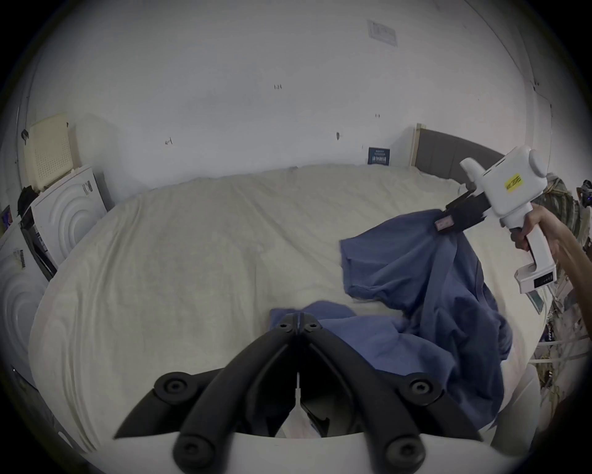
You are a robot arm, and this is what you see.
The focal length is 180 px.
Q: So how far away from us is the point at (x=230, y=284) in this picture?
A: 27.9 cm
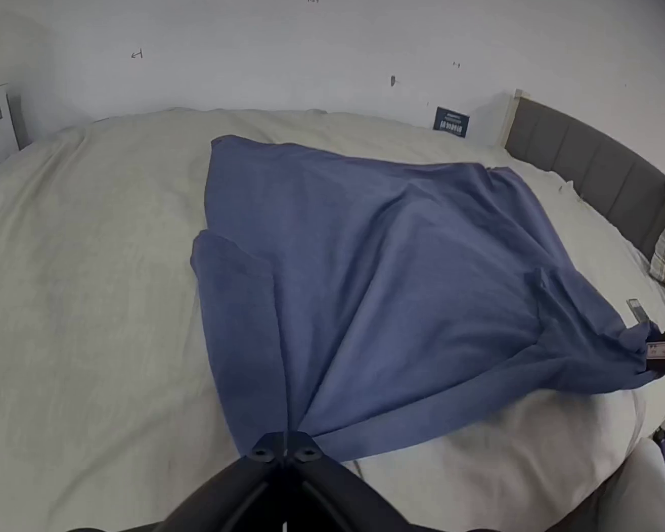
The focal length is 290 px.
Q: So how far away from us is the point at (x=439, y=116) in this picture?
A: 113.3 cm
